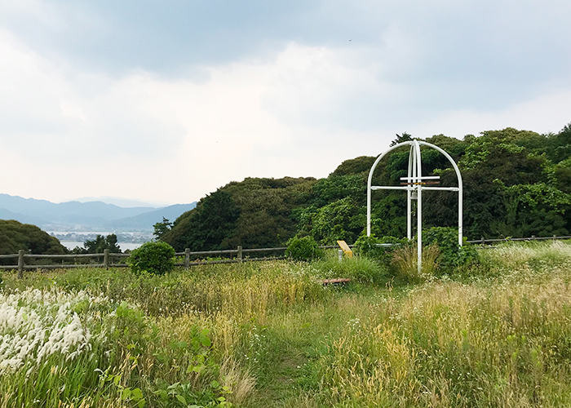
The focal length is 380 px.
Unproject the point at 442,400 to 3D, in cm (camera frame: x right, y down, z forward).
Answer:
(120, 150, 290)

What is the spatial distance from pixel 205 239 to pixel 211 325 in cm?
2177

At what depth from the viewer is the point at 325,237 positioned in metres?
24.6

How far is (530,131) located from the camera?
94.1 ft

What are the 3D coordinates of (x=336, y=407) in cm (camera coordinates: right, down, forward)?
(42, 166, 310)

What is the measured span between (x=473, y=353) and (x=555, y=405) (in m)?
0.70

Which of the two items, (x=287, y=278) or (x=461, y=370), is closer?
(x=461, y=370)

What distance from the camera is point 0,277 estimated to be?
6.21m

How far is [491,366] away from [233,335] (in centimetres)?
256

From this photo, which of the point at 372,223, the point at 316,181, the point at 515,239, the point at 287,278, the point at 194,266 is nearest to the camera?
the point at 287,278

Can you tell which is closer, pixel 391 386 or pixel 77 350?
pixel 77 350

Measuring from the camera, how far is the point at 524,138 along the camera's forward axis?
86.6 feet

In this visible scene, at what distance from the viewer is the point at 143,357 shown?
318 centimetres

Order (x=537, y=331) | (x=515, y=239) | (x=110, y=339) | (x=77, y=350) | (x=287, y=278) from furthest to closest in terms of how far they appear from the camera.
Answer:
(x=515, y=239) > (x=287, y=278) > (x=537, y=331) > (x=110, y=339) > (x=77, y=350)

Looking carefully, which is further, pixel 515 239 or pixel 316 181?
pixel 316 181

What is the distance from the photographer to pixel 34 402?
216 cm

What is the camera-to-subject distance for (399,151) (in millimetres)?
24891

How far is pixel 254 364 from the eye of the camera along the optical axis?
401cm

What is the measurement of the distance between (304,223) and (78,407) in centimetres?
2448

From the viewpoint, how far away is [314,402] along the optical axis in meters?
3.27

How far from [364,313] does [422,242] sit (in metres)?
6.00

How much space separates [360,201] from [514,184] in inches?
357

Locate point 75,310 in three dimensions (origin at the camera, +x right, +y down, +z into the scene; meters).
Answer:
(-1.96, 1.00, 3.55)
